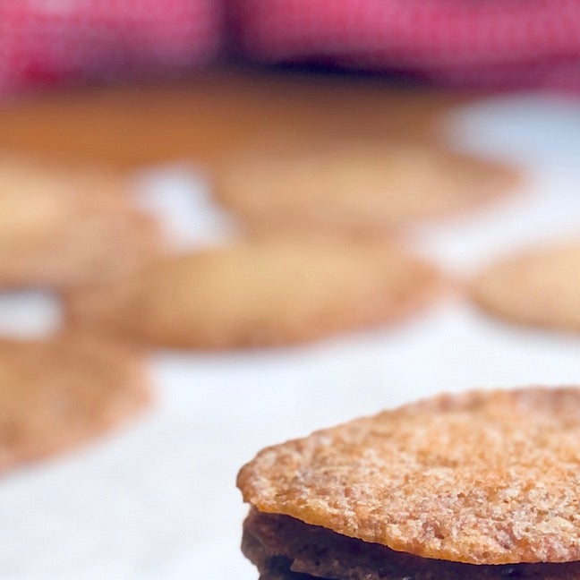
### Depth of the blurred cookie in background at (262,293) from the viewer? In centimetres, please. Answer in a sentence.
The z-distance from the camera to the blurred cookie in background at (262,293) is 49.1 centimetres.

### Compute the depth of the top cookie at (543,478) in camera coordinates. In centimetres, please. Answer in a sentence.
Seen from the camera, the top cookie at (543,478) lies at a depth of 28.8 centimetres.

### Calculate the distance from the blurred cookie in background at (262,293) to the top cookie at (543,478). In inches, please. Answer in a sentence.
distance from the blurred cookie in background at (262,293) to the top cookie at (543,478) is roughly 8.4 inches

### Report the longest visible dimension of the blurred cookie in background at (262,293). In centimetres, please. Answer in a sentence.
Measured along its longest side, the blurred cookie in background at (262,293) is about 7.4 centimetres.

